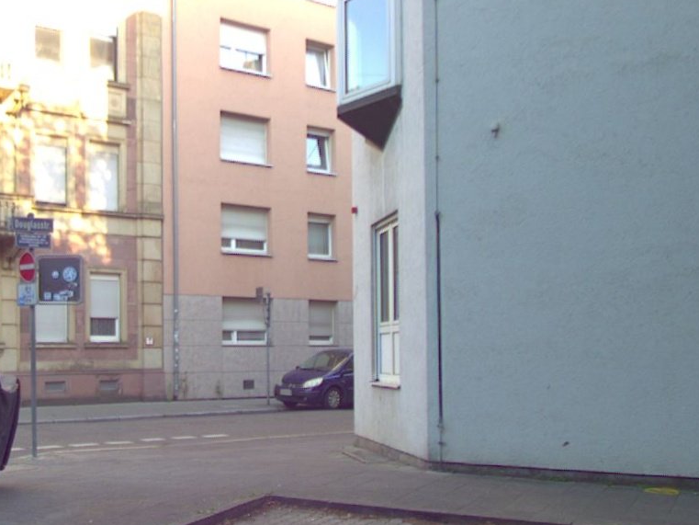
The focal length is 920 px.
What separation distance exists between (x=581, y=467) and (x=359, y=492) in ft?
7.86

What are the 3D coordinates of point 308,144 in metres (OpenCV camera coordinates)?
(-1.48, -3.92, 32.47)

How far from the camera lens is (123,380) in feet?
80.1

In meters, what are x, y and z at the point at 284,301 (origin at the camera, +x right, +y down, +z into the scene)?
(-2.01, 1.16, 28.85)

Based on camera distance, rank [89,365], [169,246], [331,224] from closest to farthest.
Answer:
[89,365] → [169,246] → [331,224]

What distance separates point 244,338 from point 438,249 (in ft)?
59.6

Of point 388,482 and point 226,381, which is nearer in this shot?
point 388,482

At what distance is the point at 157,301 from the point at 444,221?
16175 millimetres

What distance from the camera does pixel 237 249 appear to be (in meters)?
28.2

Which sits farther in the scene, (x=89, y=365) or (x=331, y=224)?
(x=331, y=224)

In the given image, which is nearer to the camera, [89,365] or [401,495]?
[401,495]

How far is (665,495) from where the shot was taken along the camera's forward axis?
362 inches

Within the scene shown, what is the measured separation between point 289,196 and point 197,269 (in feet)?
14.4

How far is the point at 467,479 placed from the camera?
993 cm

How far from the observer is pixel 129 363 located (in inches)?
971

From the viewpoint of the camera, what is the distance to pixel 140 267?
82.7 feet

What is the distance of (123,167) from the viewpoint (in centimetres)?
2510

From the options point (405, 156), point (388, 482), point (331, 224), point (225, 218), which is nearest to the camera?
point (388, 482)

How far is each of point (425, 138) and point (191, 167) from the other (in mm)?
16878

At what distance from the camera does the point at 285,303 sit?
28881 millimetres

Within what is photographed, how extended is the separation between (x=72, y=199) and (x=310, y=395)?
8.12 m

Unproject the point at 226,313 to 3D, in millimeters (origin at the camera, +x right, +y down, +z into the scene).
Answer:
(-3639, 1447, 27509)

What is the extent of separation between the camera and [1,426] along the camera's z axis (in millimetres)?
8789
